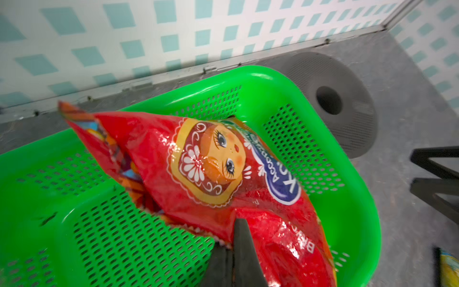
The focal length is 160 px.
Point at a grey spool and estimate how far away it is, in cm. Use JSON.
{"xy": [335, 92], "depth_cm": 29.4}
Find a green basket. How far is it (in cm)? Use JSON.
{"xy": [79, 237], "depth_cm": 19.4}
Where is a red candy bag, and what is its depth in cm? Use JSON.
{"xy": [199, 172], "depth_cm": 10.8}
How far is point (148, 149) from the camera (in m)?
0.091
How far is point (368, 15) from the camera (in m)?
0.492
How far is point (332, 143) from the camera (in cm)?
21.6
